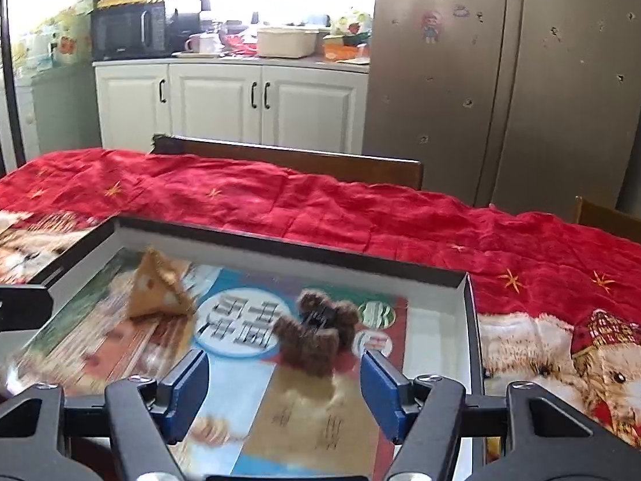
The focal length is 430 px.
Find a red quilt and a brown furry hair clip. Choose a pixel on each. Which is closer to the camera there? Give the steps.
Red quilt: at (578, 308), depth ≈ 32.9 cm
Brown furry hair clip: at (312, 342), depth ≈ 26.2 cm
Compare the depths: 26.2 < 32.9
Answer: brown furry hair clip
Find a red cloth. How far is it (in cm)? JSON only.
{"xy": [534, 264], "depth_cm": 39.4}
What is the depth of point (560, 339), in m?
0.292
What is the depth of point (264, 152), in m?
0.711
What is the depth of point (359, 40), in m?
1.627
